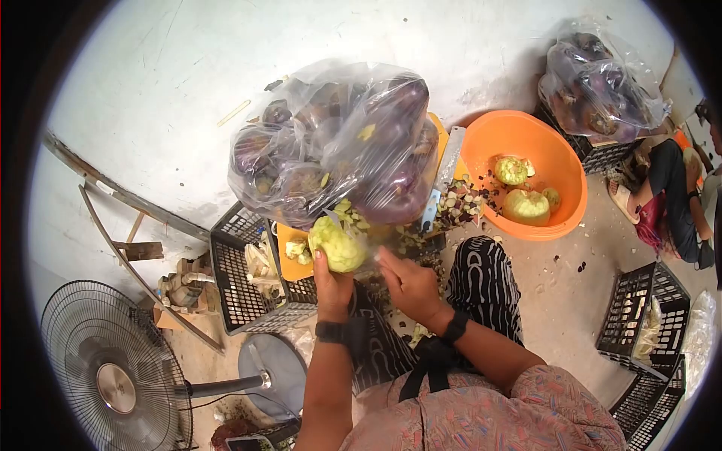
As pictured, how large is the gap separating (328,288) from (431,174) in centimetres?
36.6

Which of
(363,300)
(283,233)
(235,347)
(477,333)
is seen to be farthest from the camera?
(235,347)

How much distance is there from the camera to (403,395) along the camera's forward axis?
0.312 m

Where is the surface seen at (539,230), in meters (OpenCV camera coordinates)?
(0.459, -0.023, 0.560)

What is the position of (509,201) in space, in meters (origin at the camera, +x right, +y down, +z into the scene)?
(0.434, -0.127, 0.690)

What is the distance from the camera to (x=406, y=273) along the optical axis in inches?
13.30

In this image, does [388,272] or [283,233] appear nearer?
[388,272]

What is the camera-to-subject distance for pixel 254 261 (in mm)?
952

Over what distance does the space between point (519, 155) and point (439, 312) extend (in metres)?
0.830

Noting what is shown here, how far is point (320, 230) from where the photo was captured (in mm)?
373

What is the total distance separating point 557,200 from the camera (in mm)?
664

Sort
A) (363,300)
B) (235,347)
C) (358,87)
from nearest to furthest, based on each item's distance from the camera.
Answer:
(358,87), (363,300), (235,347)

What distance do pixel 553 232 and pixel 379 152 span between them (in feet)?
1.837

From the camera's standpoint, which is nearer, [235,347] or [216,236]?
[216,236]

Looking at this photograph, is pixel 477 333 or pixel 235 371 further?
pixel 235 371

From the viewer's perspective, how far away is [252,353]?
2.575 ft

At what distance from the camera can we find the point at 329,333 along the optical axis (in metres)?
0.358

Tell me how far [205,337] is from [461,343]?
3.672 ft

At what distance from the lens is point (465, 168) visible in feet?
1.862

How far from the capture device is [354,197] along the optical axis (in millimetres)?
410

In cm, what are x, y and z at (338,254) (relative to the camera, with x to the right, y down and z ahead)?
(-6.9, 2.5, 36.9)

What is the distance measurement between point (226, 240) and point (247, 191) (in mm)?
624

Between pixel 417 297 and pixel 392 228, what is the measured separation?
0.878 feet
